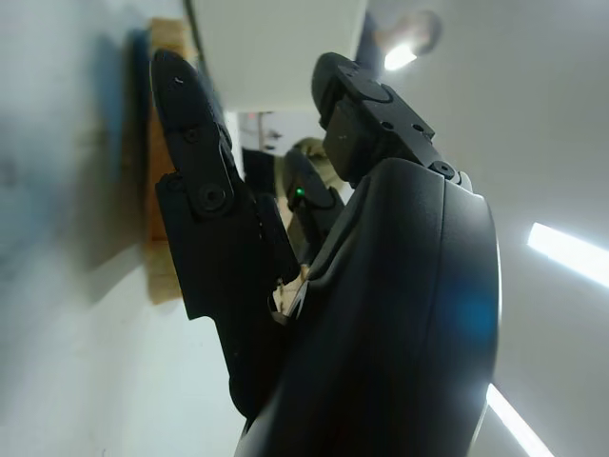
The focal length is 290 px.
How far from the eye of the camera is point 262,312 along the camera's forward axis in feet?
0.24
